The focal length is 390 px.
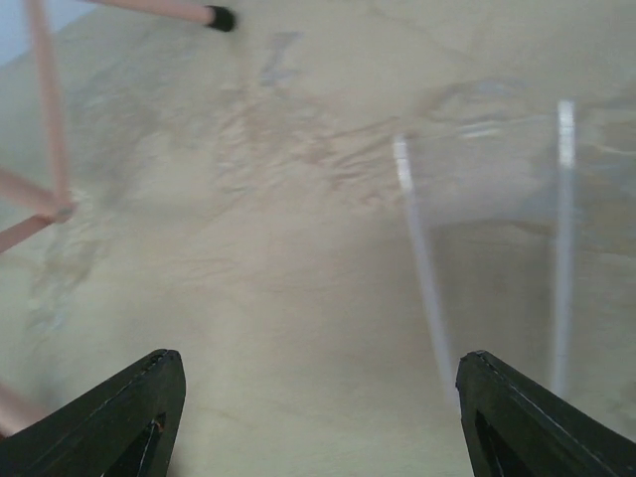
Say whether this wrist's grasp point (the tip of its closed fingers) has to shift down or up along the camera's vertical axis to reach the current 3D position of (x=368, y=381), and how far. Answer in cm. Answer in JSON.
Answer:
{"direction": "down", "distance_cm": 3.4}

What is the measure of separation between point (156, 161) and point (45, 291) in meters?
0.14

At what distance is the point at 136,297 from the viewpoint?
271mm

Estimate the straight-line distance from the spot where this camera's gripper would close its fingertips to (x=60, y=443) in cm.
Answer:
5.5

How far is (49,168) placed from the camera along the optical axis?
403mm

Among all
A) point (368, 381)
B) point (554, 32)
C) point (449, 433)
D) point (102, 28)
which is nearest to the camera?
point (449, 433)

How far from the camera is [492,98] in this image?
206mm

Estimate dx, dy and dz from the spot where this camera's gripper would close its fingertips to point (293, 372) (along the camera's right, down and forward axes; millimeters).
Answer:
(-13, 36, 103)

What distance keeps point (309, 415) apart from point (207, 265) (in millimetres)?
116

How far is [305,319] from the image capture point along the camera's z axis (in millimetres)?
207

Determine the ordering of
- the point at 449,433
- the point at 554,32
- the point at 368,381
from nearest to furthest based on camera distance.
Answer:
the point at 449,433, the point at 368,381, the point at 554,32

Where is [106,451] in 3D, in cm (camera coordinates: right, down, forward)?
(-3.6, 3.6, 6.5)

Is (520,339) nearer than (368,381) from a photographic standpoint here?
Yes

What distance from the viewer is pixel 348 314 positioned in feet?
0.65

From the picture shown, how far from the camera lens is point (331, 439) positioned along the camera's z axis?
0.18 meters

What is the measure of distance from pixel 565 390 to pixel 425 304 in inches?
2.46

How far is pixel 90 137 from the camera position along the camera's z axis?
388 mm

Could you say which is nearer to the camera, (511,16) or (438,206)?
(438,206)

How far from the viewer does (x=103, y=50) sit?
0.45 metres

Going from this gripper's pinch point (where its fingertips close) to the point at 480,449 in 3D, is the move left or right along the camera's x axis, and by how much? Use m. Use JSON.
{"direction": "right", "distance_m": 0.035}

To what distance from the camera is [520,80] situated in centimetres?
20.2

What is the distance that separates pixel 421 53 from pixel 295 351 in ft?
0.63

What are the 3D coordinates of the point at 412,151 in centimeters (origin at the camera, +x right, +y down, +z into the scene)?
(5.2, -4.7, 21.5)

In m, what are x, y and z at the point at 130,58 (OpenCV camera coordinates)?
(-0.201, -0.192, 0.414)

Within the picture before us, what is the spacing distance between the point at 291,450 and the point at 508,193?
6.30 inches

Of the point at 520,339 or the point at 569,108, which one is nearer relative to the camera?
the point at 520,339

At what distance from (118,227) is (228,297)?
0.14 m
